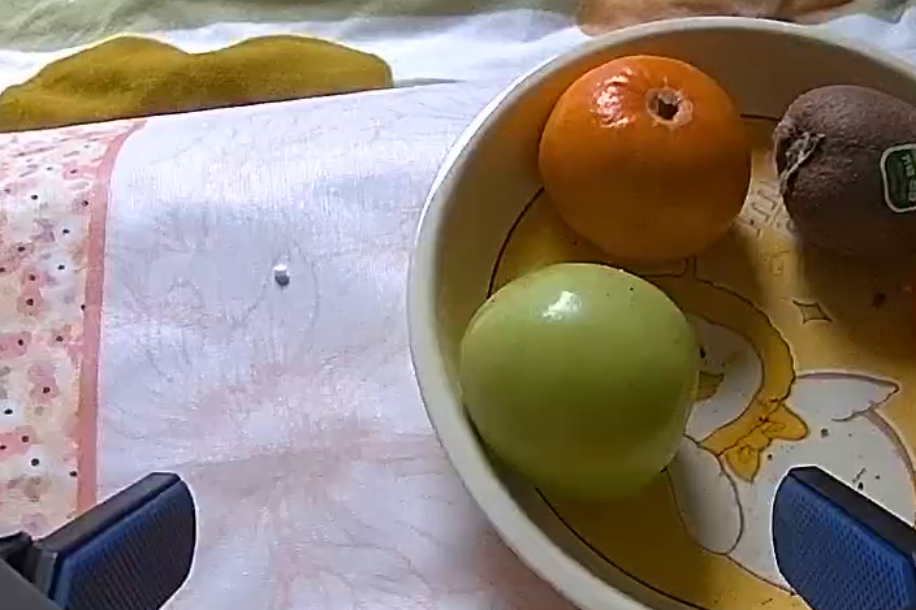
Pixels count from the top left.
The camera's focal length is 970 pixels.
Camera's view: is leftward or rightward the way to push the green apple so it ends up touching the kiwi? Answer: rightward
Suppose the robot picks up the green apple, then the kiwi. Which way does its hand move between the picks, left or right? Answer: right
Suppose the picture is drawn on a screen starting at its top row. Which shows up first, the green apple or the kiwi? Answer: the kiwi
